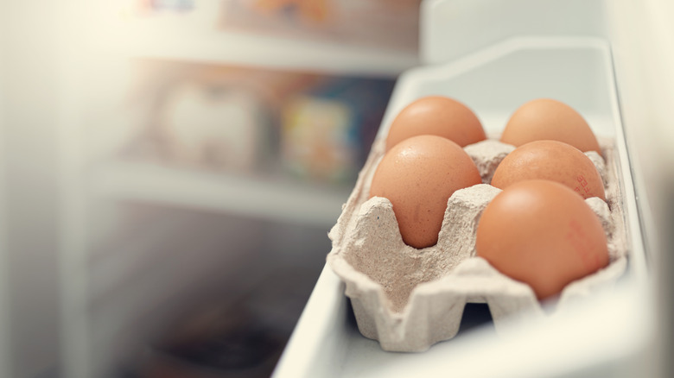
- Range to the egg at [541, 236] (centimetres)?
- Estimated at 32.1 centimetres.
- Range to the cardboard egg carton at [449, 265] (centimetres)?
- Estimated at 36.7 centimetres.
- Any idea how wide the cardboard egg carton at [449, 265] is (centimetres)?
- Maybe 10.6 centimetres.
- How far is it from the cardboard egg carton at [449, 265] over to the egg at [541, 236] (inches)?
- I get 2.1 inches.
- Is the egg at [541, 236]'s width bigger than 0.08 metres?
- No
